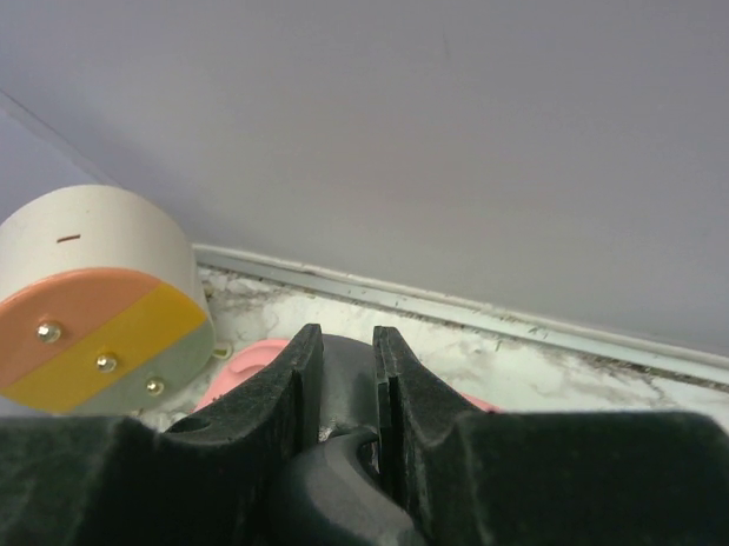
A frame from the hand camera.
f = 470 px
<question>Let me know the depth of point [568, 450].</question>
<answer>0.036 m.</answer>
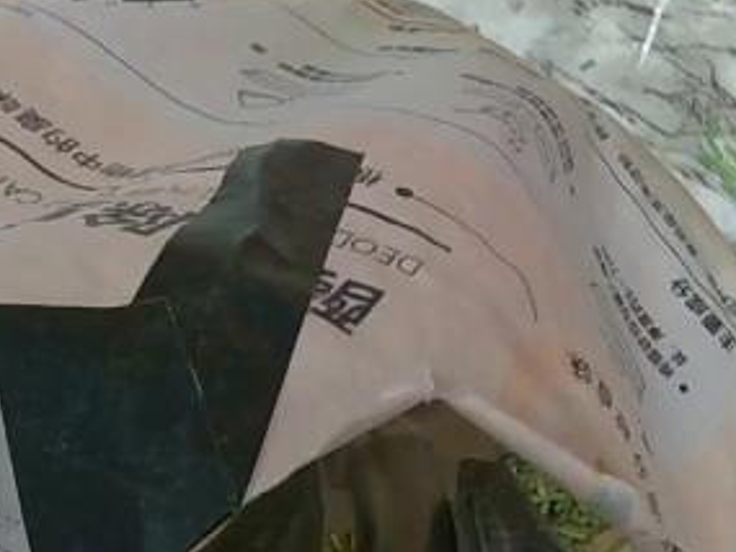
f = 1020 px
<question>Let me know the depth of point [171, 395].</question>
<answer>0.128 m.</answer>
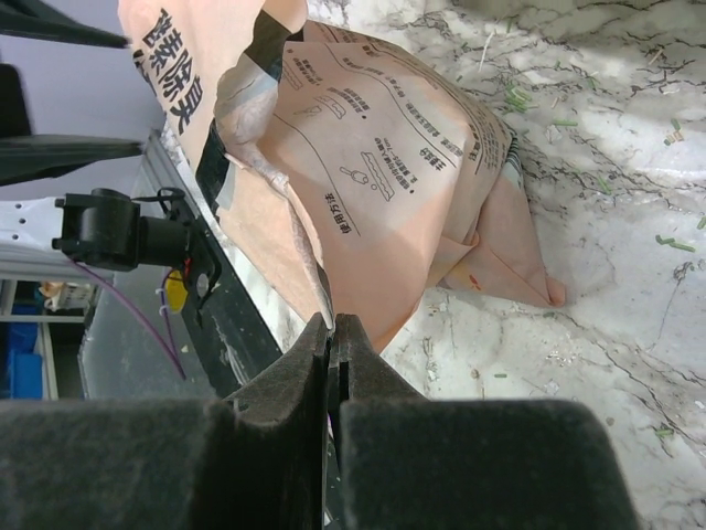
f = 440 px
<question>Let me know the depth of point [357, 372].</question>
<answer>0.092 m.</answer>
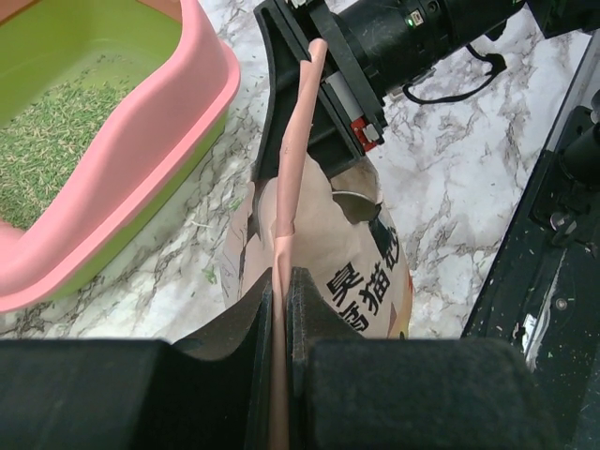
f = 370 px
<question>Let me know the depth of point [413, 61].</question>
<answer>0.210 m.</answer>
